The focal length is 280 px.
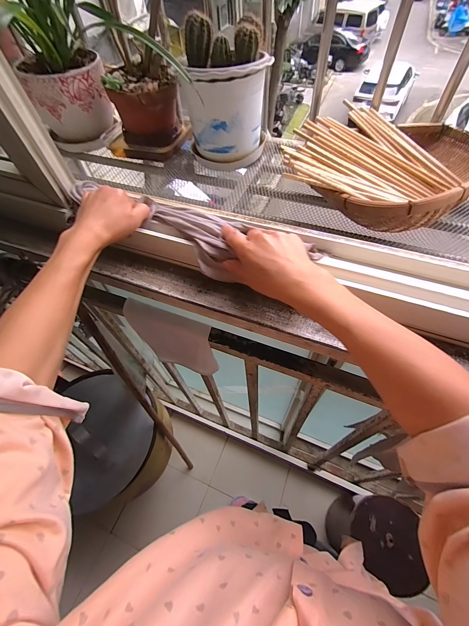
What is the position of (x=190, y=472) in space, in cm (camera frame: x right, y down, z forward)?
(-19.2, 70.2, 121.4)

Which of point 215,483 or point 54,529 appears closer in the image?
point 54,529

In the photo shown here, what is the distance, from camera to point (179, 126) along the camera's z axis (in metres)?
0.665

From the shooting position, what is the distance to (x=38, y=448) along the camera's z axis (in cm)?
22.4

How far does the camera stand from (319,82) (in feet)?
1.801

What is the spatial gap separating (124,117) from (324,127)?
1.453 feet

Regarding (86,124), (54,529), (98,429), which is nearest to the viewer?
(54,529)

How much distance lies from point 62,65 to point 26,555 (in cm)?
82.5

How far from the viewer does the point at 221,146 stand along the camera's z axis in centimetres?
56.6

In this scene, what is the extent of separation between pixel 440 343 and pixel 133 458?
853 millimetres

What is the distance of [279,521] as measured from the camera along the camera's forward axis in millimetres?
357

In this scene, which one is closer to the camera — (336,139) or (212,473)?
(336,139)

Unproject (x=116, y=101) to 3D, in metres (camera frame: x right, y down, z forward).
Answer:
(-0.254, -0.455, 0.595)

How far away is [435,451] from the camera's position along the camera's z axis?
21.4 centimetres

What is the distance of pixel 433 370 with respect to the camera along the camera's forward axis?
215 mm

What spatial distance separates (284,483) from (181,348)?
0.969 m

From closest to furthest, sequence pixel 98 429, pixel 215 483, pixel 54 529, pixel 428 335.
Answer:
pixel 54 529 < pixel 428 335 < pixel 98 429 < pixel 215 483

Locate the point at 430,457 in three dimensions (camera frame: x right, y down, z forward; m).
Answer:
(0.155, 0.114, 0.217)

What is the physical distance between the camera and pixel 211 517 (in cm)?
32.8

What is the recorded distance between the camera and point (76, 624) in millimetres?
166

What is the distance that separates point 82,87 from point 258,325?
671 millimetres

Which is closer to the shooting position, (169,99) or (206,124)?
(206,124)

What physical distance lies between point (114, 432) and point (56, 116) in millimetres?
870
